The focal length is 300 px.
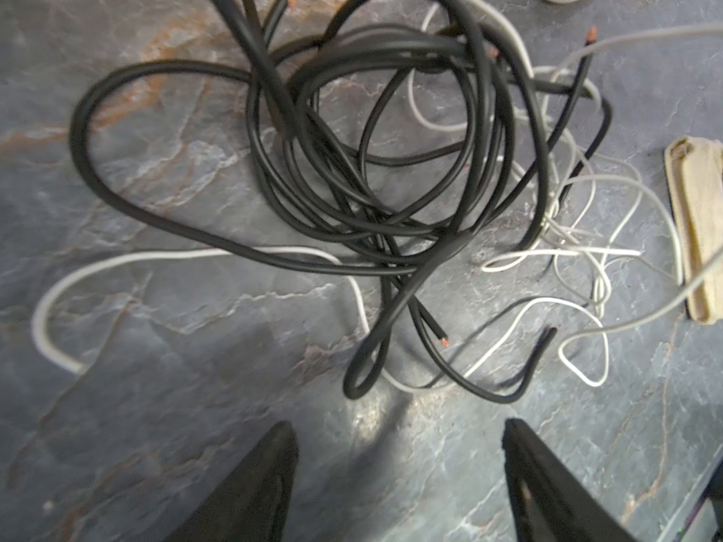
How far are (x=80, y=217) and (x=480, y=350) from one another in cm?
14.4

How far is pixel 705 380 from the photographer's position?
0.656ft

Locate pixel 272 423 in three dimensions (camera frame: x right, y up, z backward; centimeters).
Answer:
(-2.8, -4.6, -10.2)

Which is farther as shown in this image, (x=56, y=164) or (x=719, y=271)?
(x=719, y=271)

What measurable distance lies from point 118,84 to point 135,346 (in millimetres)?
71

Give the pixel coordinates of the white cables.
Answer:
[40,323]

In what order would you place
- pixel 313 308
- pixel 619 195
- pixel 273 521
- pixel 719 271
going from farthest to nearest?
pixel 719 271 → pixel 619 195 → pixel 313 308 → pixel 273 521

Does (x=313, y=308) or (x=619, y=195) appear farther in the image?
(x=619, y=195)

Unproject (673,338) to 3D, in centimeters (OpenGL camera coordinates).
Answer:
(21.7, -4.4, -19.0)

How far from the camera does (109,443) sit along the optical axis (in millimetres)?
89

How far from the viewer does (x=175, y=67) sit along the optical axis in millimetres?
101

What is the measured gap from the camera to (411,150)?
0.130 meters

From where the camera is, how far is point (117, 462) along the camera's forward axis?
0.089 meters

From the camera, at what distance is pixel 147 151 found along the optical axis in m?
0.098

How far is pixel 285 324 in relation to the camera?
0.106 m

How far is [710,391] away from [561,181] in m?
0.201

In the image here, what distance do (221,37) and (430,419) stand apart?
0.151 metres

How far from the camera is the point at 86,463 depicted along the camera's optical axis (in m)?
0.088
